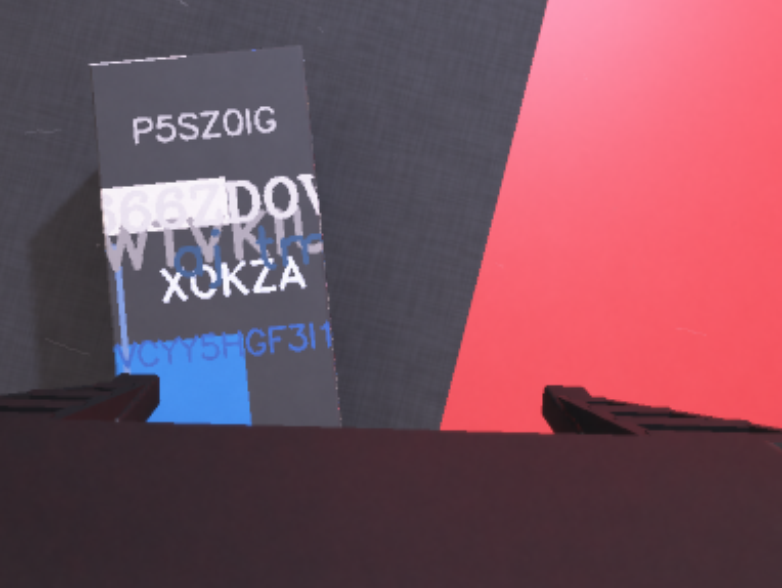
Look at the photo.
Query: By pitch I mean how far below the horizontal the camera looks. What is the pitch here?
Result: About 85°
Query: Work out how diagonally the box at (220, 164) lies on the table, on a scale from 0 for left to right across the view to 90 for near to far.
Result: About 84°
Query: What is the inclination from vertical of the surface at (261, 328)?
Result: About 90°
